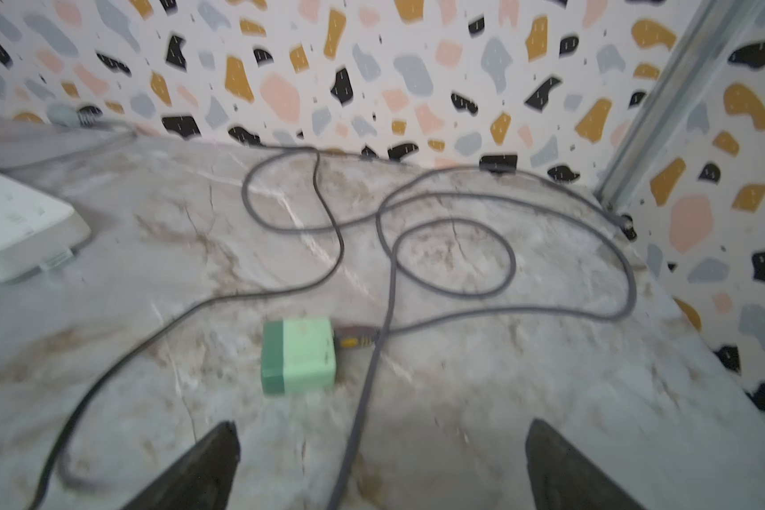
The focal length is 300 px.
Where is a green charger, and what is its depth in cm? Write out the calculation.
Position in the image: (297, 356)
Edge pixels: (261, 358), (335, 353)
Size in pixels = √((335 − 261)² + (358 − 353)²) = 74 px
Actual size ≈ 4.4 cm
Distance = focal length × actual size / size in pixels = 300 × 4.4 / 74 = 17.8 cm
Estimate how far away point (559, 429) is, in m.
0.190
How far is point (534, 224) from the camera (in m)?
0.344
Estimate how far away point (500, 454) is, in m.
0.178
